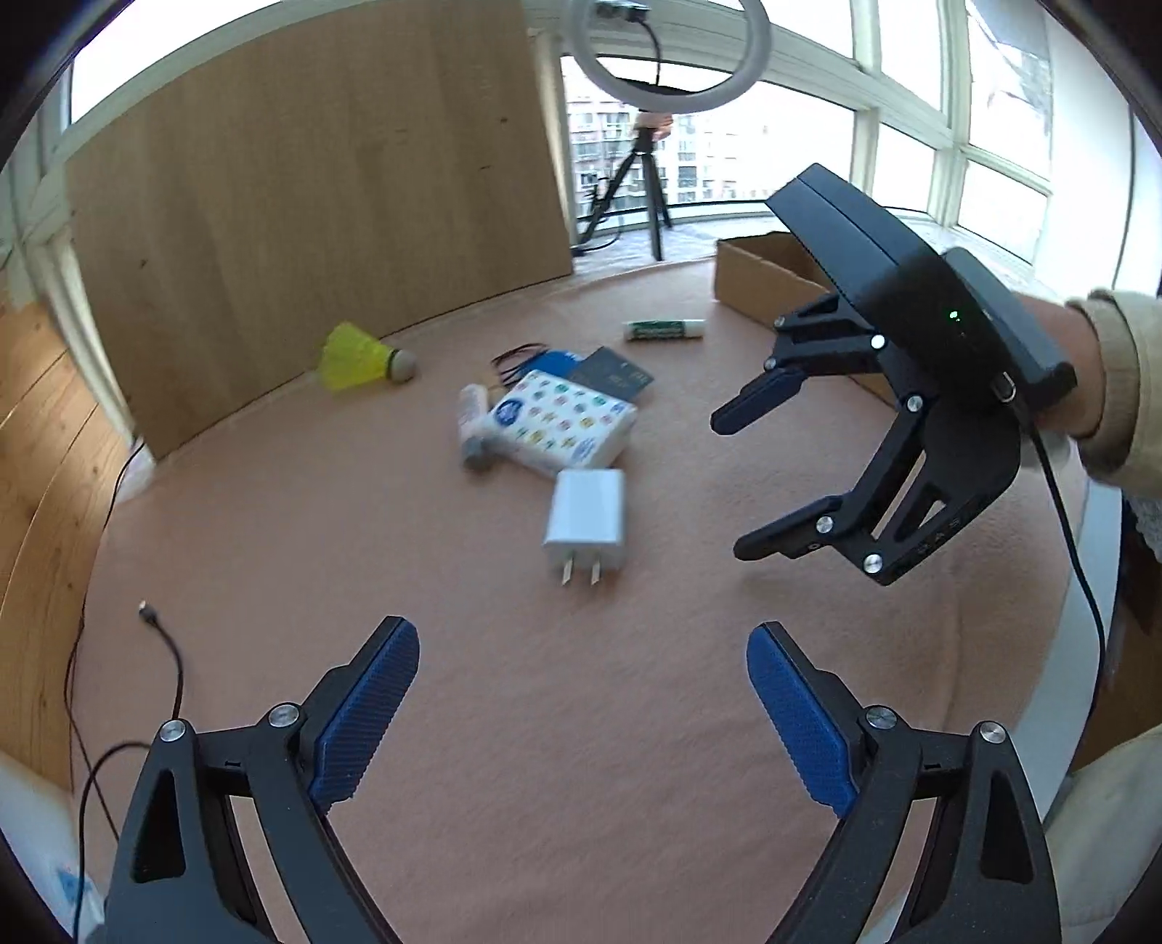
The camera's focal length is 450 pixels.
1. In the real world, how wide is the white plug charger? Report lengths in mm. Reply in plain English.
Something like 36 mm.
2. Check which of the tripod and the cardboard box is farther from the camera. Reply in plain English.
The tripod, it's more distant.
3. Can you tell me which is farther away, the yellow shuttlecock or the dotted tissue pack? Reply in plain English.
The farther one is the yellow shuttlecock.
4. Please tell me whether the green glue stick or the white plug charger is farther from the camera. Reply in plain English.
The green glue stick sits farther back.
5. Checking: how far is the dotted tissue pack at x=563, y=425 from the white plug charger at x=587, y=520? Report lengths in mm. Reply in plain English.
Approximately 64 mm.
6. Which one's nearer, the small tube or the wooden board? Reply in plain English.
That would be the small tube.
